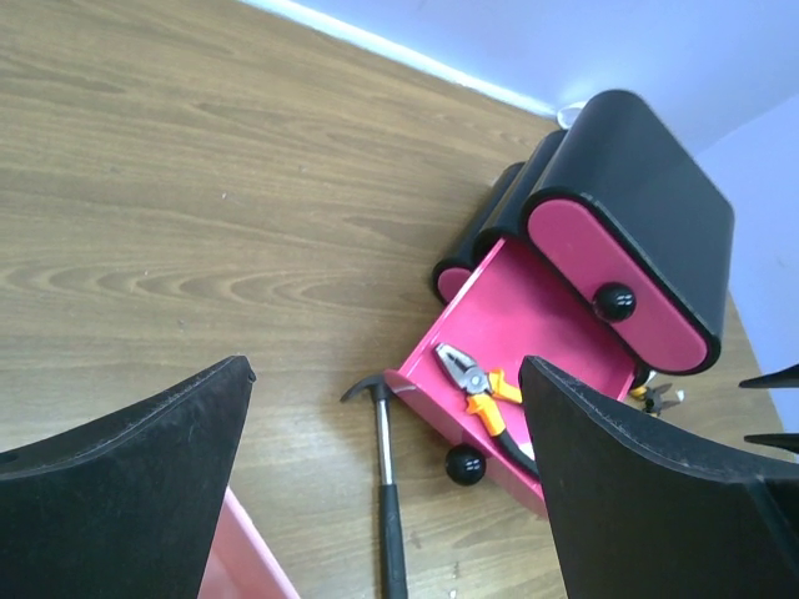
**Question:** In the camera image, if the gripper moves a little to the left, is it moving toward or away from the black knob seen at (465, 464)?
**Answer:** Away from

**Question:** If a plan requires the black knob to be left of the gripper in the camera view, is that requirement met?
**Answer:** No

